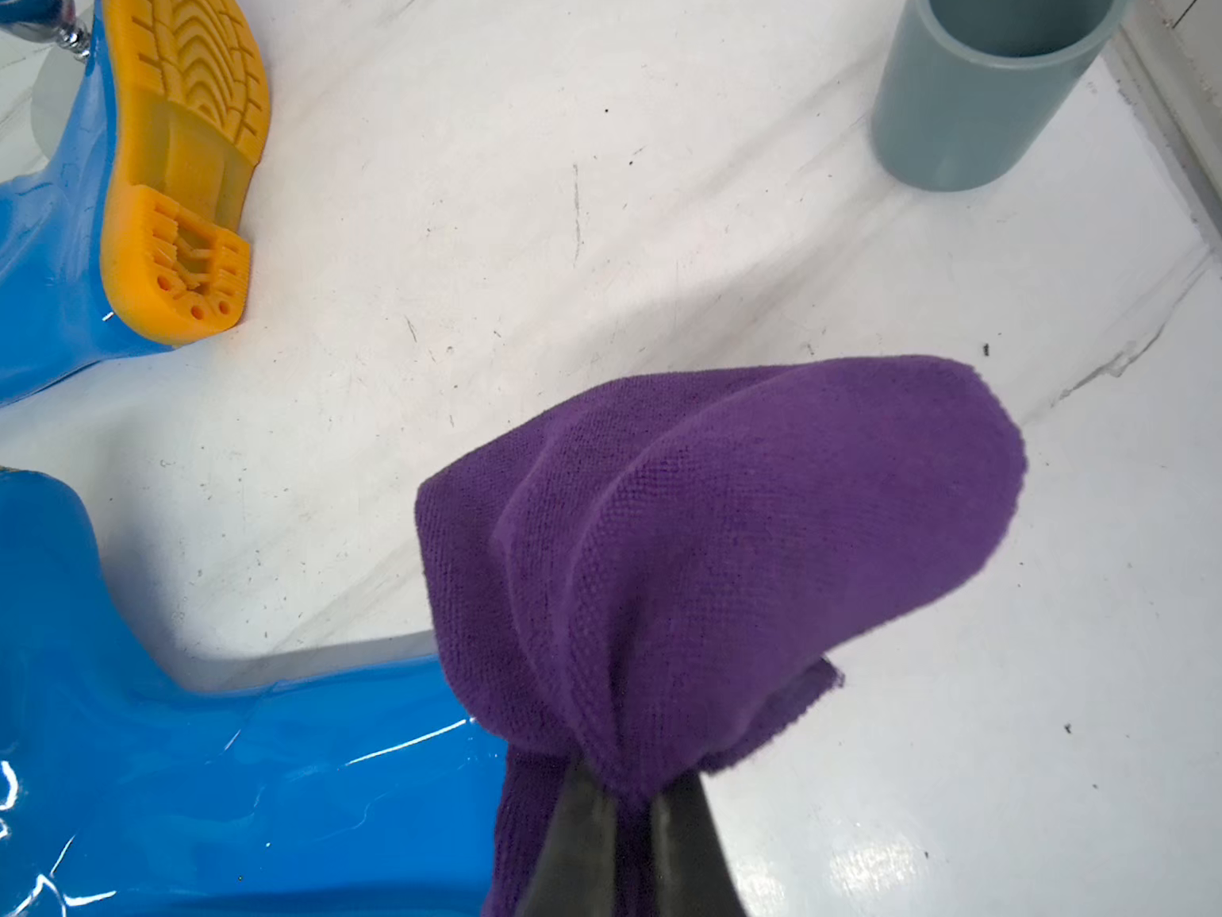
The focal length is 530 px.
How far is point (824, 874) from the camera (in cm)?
21.0
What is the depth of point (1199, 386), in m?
0.229
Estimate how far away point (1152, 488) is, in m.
0.223
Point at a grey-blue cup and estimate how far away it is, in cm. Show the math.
Location: (997, 71)
Edge pixels: (893, 37), (1071, 91)
Apparent span = √((1071 - 893)² + (91 - 37)²) = 186 px
Actual span ≈ 7.1 cm
Distance = focal length · actual span / apparent span = 530 · 7.1 / 186 = 20.2 cm
